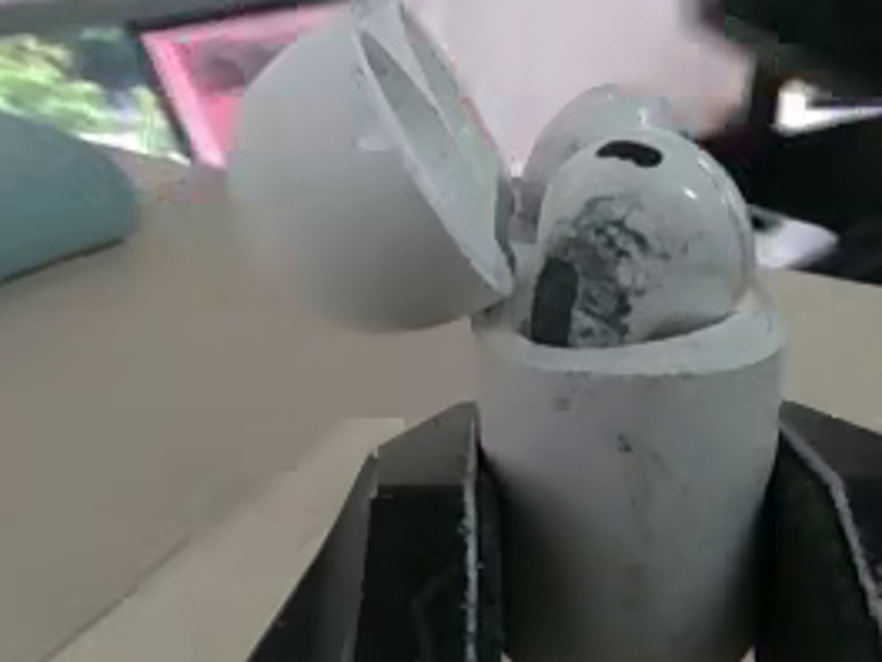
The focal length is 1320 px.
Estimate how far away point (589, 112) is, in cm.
9.1
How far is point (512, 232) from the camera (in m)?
0.085
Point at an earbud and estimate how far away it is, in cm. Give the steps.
Pixel: (639, 245)
Endpoints: (536, 239), (750, 239)
Span in pixels = 750 - 536 = 214 px
True span ≈ 1.3 cm
Depth = focal length * true span / span in pixels = 1320 * 1.3 / 214 = 8.0 cm
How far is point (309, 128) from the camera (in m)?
0.078
